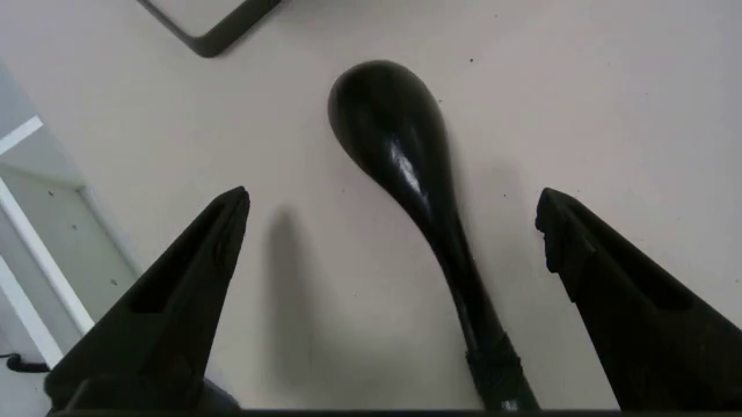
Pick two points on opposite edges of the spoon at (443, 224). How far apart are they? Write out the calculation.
True size ≈ 12.3 cm
Edges: (356, 65), (522, 368)
Apparent size = √((522 - 356)² + (368 - 65)²) = 345 px
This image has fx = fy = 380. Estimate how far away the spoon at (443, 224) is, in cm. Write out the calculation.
Distance = focal length × true size / apparent size = 380 × 12.3 / 345 = 13.5 cm
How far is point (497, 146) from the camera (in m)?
0.155
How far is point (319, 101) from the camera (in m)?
0.160
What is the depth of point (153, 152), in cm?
15.7
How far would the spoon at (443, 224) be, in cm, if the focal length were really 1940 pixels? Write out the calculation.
Distance = focal length × true size / apparent size = 1940 × 12.3 / 345 = 69.2 cm
